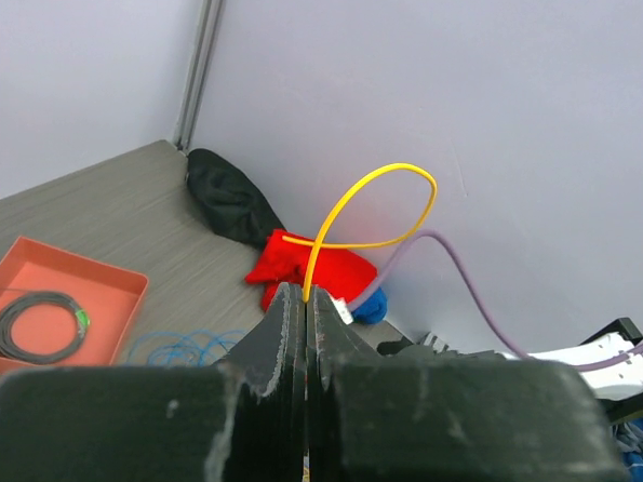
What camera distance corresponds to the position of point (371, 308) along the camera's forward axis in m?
0.804

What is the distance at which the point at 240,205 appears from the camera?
85.5 centimetres

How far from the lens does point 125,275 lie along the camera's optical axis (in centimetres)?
66.6

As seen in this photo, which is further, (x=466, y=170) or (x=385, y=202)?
(x=385, y=202)

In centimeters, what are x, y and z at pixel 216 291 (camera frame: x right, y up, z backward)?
(-19.2, -9.2, -77.2)

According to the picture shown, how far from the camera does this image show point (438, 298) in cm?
86.7

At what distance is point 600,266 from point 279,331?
74.0cm

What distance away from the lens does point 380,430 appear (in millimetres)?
32

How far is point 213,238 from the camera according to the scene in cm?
85.0

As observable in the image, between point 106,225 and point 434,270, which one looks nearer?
point 106,225

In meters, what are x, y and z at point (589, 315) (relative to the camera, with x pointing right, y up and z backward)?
(0.456, -0.126, -0.725)

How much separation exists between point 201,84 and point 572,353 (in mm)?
838

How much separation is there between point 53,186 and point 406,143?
65.5 cm

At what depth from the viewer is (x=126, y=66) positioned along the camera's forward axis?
753 millimetres

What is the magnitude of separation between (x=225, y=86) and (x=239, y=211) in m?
0.276

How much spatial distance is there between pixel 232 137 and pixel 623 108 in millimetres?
714

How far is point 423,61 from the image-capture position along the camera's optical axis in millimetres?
670

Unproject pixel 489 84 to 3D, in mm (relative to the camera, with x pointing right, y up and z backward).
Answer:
(252, 236, -639)

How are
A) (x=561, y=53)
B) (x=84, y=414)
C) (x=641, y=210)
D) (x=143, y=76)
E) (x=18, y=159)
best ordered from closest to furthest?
1. (x=84, y=414)
2. (x=561, y=53)
3. (x=641, y=210)
4. (x=18, y=159)
5. (x=143, y=76)

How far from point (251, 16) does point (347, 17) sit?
201mm

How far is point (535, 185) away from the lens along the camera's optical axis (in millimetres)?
672

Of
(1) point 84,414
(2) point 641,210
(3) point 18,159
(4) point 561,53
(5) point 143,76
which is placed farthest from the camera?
(5) point 143,76

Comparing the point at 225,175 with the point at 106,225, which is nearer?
the point at 106,225
